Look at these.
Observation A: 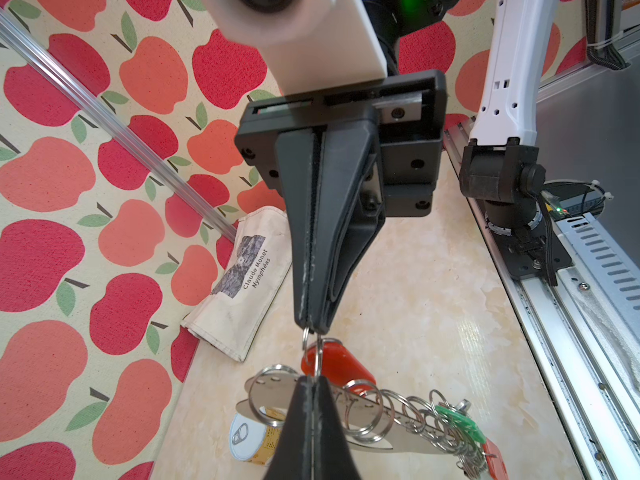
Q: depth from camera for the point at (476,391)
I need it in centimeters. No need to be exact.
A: 34 cm
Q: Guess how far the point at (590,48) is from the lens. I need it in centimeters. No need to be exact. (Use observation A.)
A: 52 cm
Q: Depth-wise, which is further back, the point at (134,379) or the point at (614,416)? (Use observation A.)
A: The point at (134,379)
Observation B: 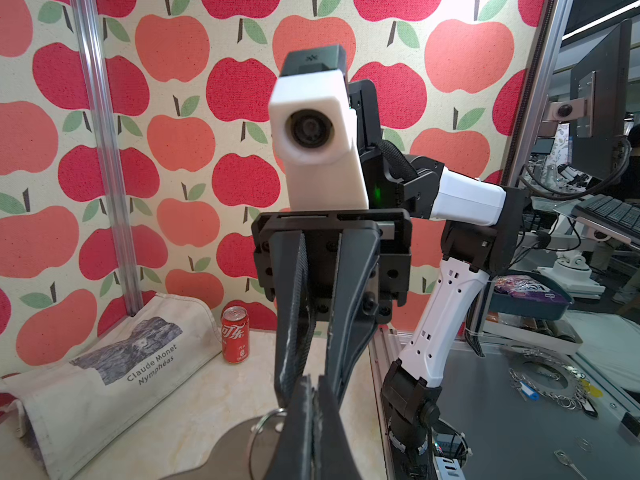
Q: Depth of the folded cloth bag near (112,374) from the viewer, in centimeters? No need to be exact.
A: 50 cm
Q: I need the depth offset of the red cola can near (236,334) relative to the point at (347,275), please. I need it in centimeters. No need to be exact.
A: 49 cm
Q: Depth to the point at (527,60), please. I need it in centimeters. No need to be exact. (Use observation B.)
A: 59 cm
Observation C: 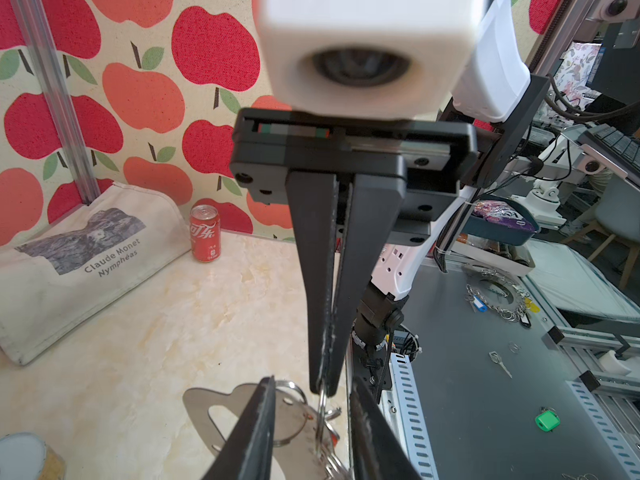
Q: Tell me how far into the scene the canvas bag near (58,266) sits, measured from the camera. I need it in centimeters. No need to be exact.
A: 44 cm
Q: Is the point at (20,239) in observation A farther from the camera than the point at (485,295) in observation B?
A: No
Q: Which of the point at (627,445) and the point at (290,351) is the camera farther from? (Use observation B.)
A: The point at (627,445)
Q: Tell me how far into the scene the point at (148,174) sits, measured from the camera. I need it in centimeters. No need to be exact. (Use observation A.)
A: 79 cm
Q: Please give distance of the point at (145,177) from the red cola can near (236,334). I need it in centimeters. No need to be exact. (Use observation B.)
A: 48 cm
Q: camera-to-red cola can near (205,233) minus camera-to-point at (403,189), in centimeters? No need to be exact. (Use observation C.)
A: 47 cm
